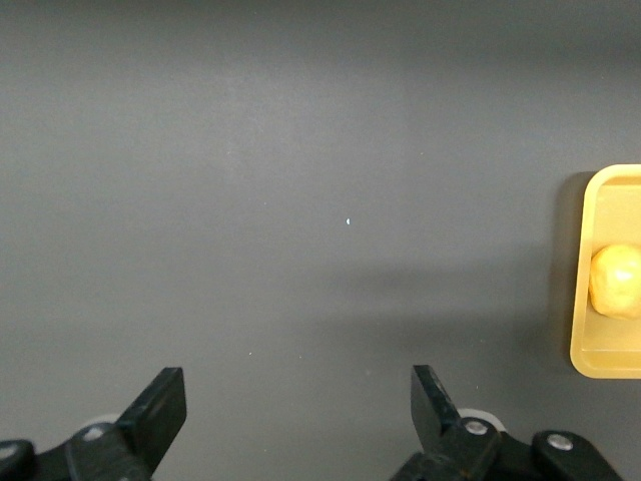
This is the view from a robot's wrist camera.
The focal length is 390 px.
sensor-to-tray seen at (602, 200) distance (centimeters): 47.4
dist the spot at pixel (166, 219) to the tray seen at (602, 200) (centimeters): 54.5
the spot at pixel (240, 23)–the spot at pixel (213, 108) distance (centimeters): 10.4
